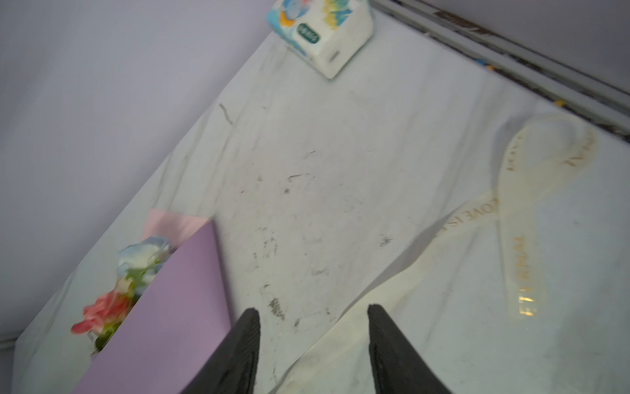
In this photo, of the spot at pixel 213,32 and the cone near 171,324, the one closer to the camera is the cone near 171,324.
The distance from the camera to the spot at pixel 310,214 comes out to 28.7 centimetres.
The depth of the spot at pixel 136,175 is 48.2 centimetres.
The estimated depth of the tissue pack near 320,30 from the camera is 27.5 centimetres.
